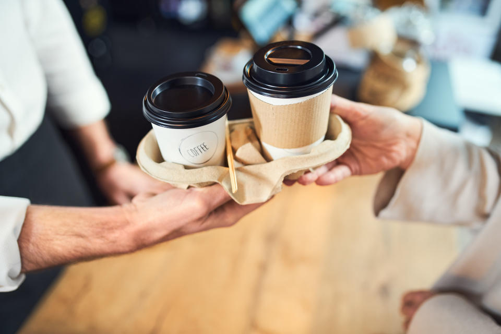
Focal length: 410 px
- the cardboard cup holder at (246, 163) vs the white coffee cup at (189, 118) nearer: The white coffee cup.
- length (the cardboard cup holder at (246, 163)): 209 millimeters.
- the kraft paper coffee cup at (290, 96) physical width: 79 millimeters.
- object length the kraft paper coffee cup at (290, 96): 112 millimeters.
- range to the kraft paper coffee cup at (290, 96): 383 millimeters.
- the black plastic lid at (289, 70) distance from viewpoint: 386 millimeters.
- est. length of the black plastic lid at (289, 70): 86 millimeters.
